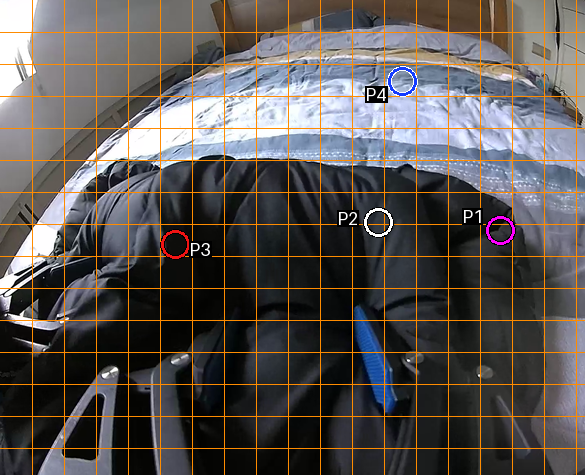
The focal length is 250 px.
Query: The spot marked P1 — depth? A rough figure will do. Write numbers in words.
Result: one hundred seventeen millimetres
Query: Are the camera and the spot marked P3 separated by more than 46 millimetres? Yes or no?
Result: yes
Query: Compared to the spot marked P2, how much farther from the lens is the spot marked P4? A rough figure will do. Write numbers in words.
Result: three hundred ninety-five millimetres
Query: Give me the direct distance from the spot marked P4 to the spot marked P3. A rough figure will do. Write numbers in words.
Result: six hundred fifty-six millimetres
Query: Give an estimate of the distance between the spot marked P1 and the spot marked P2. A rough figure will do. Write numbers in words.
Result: ninety-one millimetres
